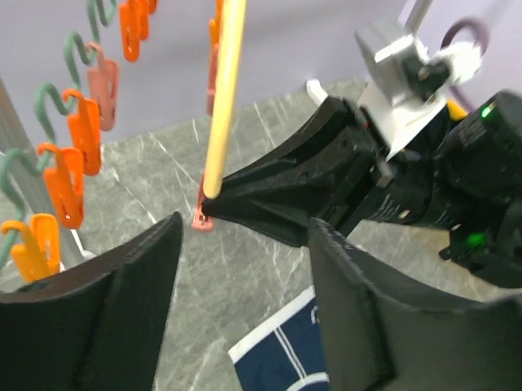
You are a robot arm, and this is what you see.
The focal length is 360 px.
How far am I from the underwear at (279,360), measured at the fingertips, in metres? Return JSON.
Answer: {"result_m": 0.375}
